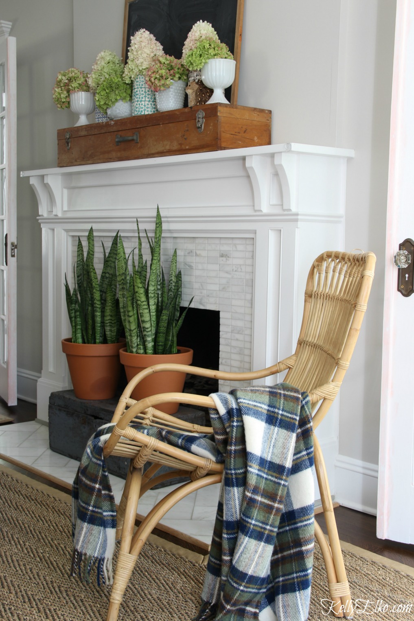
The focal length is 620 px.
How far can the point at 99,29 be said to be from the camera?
3381 mm

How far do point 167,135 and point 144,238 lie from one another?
543 mm

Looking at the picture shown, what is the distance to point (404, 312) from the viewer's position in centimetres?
212

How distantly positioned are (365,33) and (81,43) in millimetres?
1815

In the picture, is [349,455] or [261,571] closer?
[261,571]

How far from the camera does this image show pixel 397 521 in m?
2.15

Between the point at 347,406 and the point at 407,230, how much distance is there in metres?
0.77

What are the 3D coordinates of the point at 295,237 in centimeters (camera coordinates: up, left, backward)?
(28, -33, -232)

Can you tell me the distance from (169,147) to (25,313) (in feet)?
6.62

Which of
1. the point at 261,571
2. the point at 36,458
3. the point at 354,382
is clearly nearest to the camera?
the point at 261,571

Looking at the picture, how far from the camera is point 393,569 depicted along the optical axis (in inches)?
76.8

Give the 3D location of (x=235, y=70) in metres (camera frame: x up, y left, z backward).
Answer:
(1.03, -0.12, -2.66)

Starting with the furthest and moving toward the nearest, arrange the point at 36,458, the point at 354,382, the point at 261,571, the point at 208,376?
1. the point at 36,458
2. the point at 354,382
3. the point at 208,376
4. the point at 261,571

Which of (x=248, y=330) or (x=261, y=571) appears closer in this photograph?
(x=261, y=571)

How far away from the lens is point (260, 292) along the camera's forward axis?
97.5 inches

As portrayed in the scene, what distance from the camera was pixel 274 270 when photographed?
2.43 meters

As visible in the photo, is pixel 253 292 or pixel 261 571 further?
pixel 253 292

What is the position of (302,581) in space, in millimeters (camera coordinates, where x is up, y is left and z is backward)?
(-690, -244, -1574)

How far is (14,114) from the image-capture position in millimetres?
3807

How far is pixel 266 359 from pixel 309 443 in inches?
34.7

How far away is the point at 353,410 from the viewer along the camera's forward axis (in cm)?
246

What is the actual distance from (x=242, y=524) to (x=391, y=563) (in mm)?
749

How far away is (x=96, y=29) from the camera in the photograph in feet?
11.1
